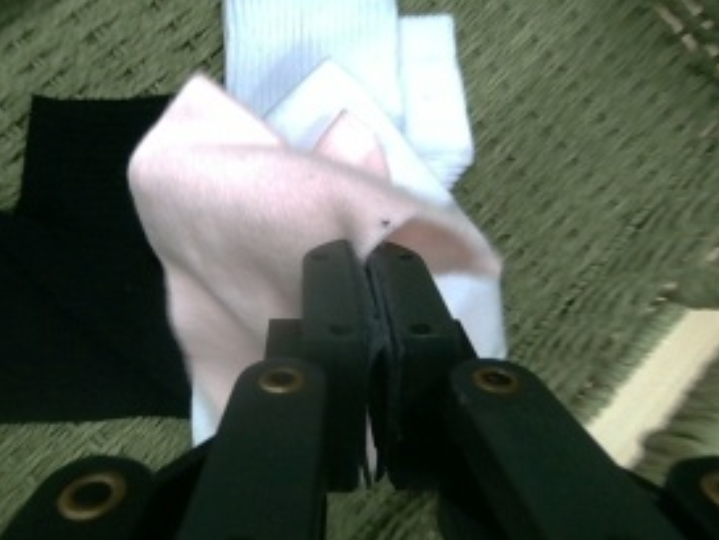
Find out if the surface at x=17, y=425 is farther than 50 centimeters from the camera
no
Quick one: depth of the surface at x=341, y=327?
roughly 8.3 centimeters
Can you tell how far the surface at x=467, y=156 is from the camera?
roughly 24.2 centimeters
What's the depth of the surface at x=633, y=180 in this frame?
roughly 27.6 centimeters
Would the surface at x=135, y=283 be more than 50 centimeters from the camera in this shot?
no
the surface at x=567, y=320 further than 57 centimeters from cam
no
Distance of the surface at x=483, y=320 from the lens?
roughly 22.1 centimeters
